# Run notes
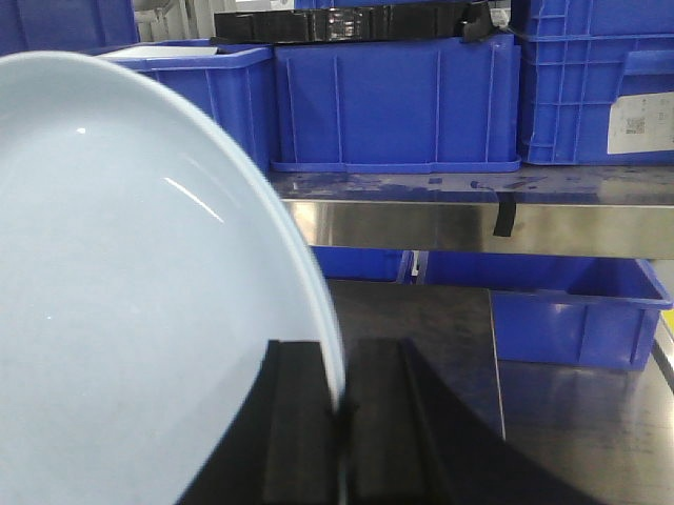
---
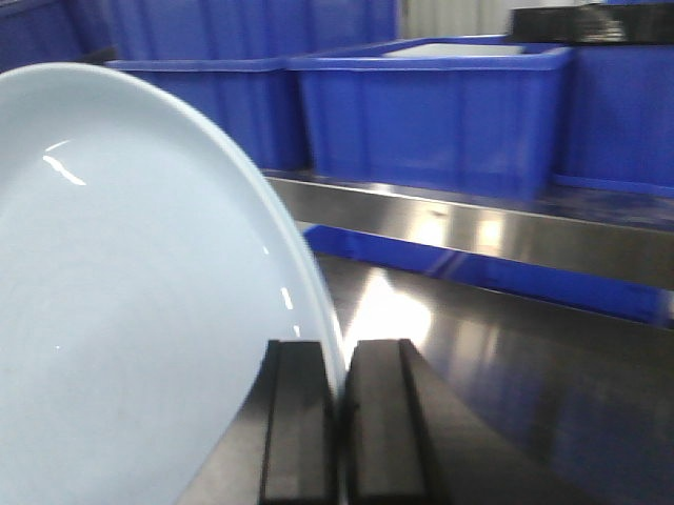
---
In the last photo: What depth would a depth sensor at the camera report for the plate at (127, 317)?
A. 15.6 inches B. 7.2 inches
B. 7.2 inches
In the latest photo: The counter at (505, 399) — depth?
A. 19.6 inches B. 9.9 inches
A. 19.6 inches
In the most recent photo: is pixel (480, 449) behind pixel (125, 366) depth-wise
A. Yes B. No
B. No
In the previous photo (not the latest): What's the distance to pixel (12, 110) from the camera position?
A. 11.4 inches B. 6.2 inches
B. 6.2 inches
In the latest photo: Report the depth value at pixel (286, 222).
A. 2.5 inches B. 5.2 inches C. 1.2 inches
B. 5.2 inches
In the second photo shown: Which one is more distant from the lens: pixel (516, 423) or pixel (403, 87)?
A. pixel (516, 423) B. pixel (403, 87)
B. pixel (403, 87)
